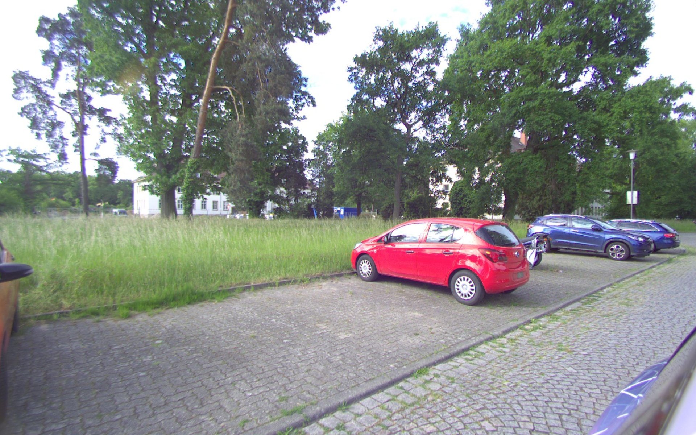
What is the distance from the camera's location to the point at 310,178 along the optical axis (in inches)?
2157

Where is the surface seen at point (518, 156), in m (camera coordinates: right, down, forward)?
(15.89, -4.96, 32.61)

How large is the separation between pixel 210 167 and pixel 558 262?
26486mm

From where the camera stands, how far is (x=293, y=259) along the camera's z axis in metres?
8.75

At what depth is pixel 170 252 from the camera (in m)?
7.29

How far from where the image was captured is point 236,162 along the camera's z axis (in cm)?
2247

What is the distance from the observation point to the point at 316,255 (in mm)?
8994

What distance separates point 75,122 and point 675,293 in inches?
1884

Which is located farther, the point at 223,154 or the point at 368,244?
the point at 223,154

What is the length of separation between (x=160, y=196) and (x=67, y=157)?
59.4ft

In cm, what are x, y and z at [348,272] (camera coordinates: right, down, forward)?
(14, 137, 875)

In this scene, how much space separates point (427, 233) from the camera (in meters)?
7.14

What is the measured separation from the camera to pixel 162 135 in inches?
989

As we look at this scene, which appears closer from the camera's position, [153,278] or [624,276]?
[153,278]

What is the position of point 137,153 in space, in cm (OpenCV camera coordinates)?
(-1554, -433, 2718)

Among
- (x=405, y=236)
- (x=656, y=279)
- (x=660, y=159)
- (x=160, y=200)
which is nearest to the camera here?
(x=405, y=236)

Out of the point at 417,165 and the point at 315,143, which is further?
the point at 315,143

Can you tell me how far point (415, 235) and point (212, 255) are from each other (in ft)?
14.7

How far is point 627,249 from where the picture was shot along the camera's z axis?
1280cm

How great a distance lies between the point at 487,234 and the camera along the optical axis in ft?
20.9

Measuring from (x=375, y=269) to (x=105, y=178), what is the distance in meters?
38.0

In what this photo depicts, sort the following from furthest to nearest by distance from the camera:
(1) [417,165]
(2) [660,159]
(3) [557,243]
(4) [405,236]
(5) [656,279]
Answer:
(2) [660,159]
(1) [417,165]
(3) [557,243]
(5) [656,279]
(4) [405,236]

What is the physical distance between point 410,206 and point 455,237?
3314 centimetres
